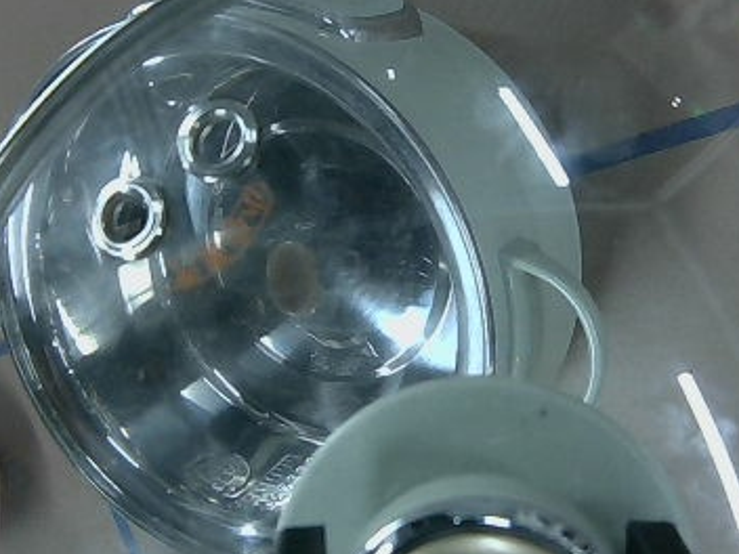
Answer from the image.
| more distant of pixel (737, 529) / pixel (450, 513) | Pixel (737, 529) |
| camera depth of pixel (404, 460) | 17 centimetres |
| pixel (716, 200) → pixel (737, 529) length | 16 centimetres |
